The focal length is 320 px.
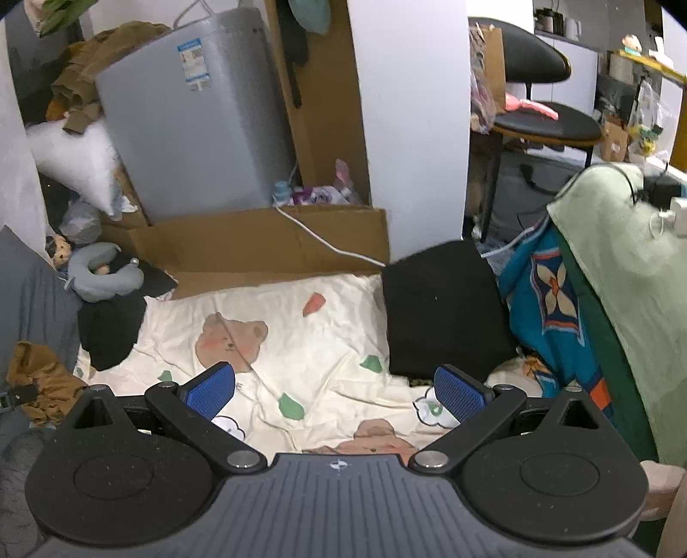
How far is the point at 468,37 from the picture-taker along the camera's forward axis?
45.2cm

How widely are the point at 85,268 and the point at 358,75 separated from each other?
1.00 metres

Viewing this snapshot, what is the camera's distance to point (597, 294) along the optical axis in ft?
1.20

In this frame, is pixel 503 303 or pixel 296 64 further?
pixel 296 64

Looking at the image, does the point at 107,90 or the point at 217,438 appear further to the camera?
the point at 107,90

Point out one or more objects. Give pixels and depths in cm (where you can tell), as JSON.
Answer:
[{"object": "folded black garment", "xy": [442, 313], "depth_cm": 66.5}, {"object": "teal patterned cloth", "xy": [550, 309], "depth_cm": 52.4}, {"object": "brown garment", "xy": [39, 378]}]

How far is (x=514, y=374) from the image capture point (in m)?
0.61

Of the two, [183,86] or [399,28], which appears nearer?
[399,28]

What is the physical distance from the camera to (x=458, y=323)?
2.136 ft

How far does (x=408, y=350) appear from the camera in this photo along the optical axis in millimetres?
642

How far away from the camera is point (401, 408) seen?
0.62 m

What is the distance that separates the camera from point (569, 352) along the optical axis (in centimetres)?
45.4

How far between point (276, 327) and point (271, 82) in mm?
775

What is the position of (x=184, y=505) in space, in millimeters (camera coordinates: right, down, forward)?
(-26, 36, 39)

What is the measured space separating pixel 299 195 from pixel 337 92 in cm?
34.8

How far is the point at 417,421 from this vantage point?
1.935ft

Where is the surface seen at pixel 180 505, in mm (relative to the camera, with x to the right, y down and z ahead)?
(-27, 36, 39)

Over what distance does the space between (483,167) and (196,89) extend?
2.880ft
